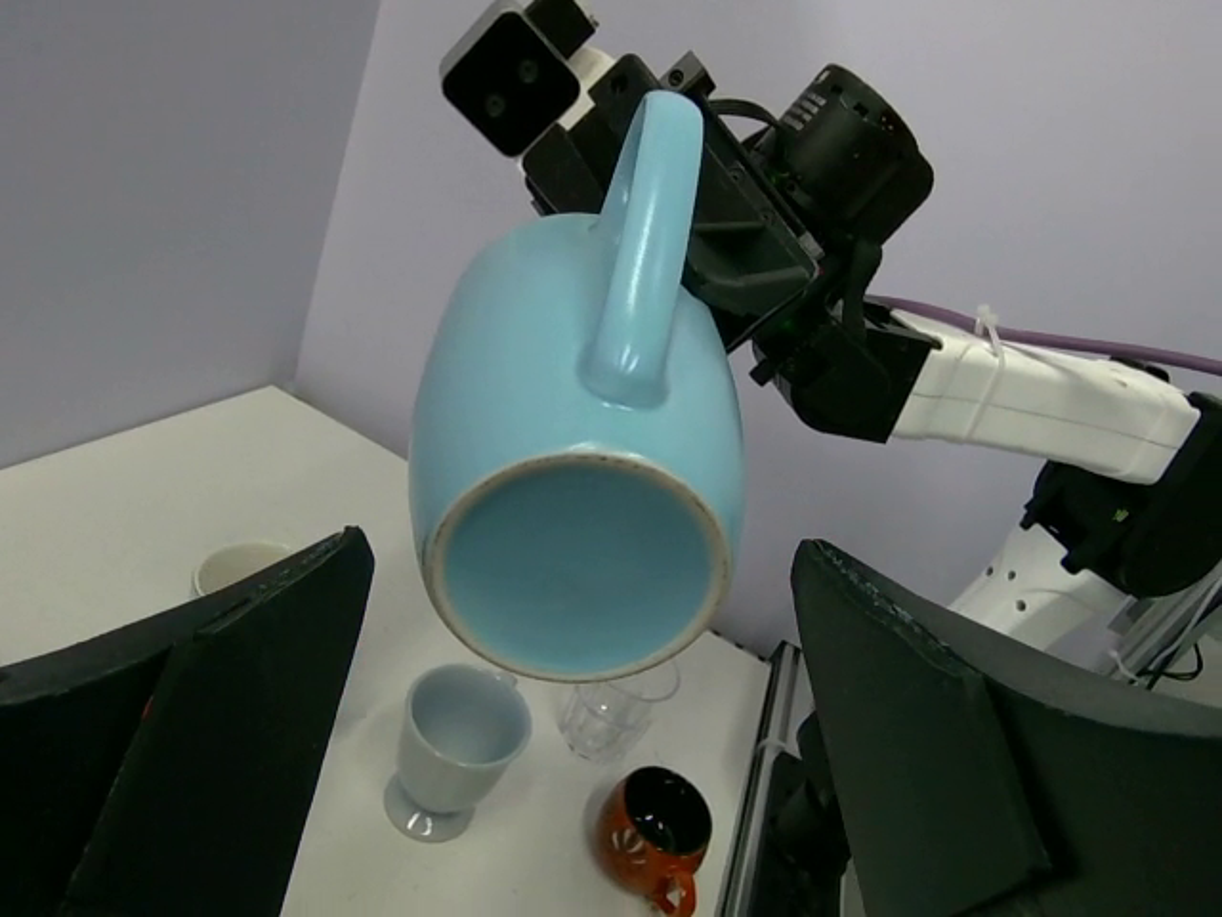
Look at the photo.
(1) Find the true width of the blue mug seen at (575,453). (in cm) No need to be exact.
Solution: 7 centimetres
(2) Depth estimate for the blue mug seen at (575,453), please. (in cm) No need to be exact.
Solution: 13 centimetres
